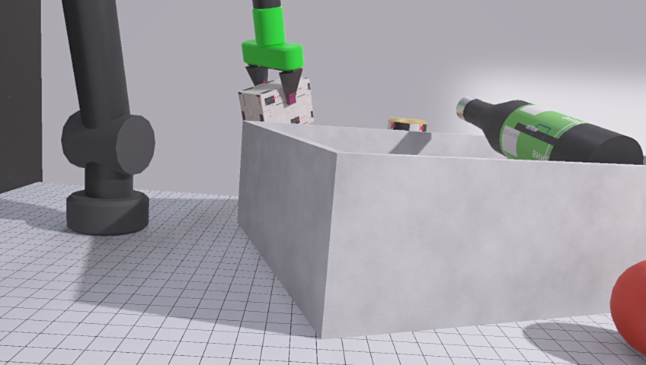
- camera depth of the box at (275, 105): 88 cm
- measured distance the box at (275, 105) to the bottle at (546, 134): 52 cm
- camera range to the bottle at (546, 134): 45 cm
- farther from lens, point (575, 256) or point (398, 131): point (398, 131)
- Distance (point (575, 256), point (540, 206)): 6 cm
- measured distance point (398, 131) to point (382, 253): 34 cm
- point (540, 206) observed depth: 37 cm
